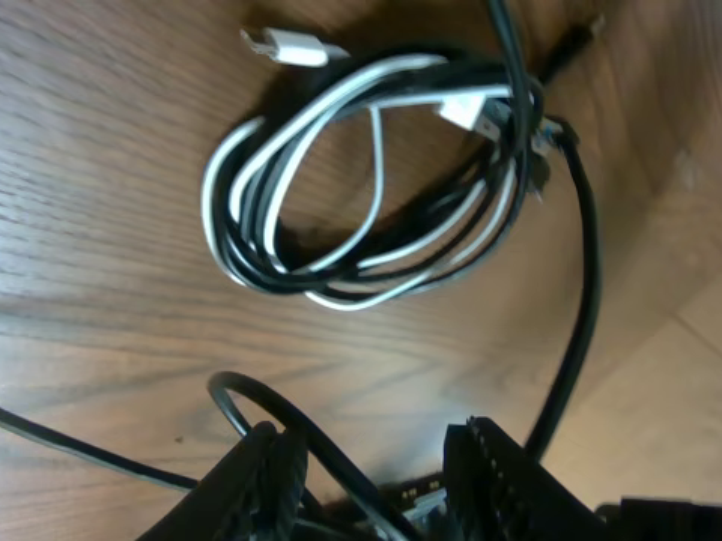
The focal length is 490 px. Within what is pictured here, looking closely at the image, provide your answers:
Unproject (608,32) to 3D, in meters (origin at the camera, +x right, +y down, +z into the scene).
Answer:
(0.114, -0.110, 0.221)

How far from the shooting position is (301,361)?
26.5 cm

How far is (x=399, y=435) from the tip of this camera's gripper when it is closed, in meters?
0.366

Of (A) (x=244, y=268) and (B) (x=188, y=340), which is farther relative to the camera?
(B) (x=188, y=340)

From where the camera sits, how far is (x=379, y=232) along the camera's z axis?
0.734 feet

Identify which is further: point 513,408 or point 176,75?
point 513,408

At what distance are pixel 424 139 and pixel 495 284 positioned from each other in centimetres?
16.3

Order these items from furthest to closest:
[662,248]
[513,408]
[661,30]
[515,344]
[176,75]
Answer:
[513,408], [662,248], [515,344], [661,30], [176,75]

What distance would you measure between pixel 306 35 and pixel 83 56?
59 millimetres

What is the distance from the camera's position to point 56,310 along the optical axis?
162 mm

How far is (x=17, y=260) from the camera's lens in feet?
0.470

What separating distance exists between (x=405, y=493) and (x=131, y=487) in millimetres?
379

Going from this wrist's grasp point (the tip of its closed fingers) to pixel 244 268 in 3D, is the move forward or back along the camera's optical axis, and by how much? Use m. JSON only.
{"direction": "forward", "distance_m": 0.085}

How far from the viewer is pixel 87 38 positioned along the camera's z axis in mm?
117

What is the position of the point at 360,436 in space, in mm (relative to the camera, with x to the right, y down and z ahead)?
(0, 132, 386)

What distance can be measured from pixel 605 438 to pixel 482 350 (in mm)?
584

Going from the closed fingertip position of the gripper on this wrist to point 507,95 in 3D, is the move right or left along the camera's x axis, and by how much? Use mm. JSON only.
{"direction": "right", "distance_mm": 51}

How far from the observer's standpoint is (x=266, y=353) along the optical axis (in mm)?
243

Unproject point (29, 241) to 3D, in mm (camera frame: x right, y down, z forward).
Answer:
(-96, -8, 142)

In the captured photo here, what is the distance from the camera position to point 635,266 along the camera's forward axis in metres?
0.497

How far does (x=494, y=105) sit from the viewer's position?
183 millimetres

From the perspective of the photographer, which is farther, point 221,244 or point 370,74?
point 221,244

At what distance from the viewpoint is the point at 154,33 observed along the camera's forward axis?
0.406ft

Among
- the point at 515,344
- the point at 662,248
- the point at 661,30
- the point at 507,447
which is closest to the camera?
the point at 507,447

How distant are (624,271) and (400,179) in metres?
0.372

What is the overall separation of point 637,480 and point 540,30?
33.32 inches

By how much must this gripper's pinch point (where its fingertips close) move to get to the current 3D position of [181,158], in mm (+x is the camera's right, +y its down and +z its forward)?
(-56, -68, 55)
